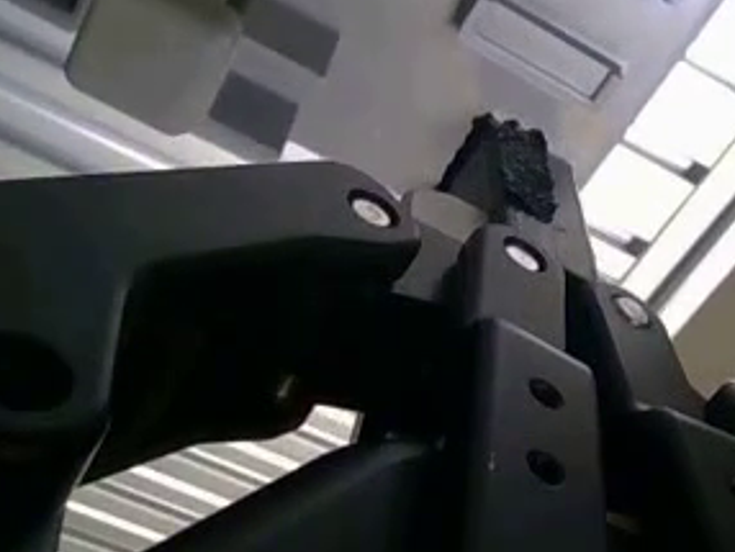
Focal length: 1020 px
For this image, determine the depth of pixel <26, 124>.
approx. 392 millimeters
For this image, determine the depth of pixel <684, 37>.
approx. 338 millimeters
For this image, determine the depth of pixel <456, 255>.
approx. 121 millimeters
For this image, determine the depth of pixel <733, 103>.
approx. 359 millimeters
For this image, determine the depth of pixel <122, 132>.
approx. 391 millimeters
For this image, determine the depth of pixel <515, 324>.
approx. 103 millimeters
